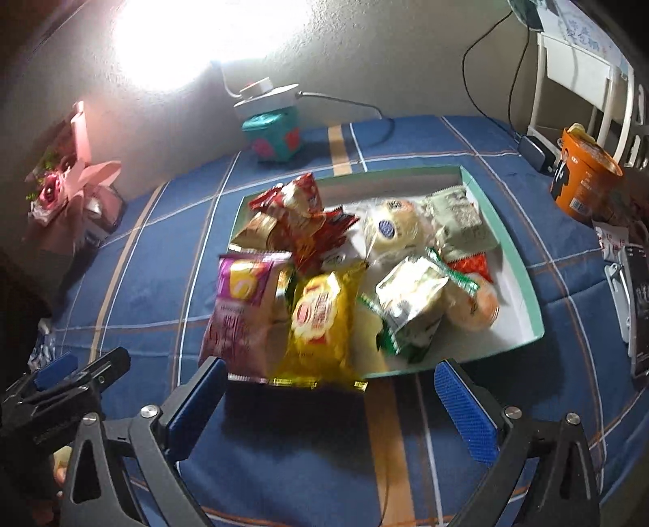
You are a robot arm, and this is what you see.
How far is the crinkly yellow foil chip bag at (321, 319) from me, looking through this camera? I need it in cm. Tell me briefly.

16.9 cm, roughly.

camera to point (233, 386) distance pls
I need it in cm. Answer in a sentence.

That's 20.7 cm.

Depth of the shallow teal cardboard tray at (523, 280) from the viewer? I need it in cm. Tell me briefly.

17.9 cm.

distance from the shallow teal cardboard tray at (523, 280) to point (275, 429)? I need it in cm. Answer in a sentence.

It's about 25.8 cm.

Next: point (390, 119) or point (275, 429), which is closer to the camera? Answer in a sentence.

Point (275, 429) is closer to the camera.

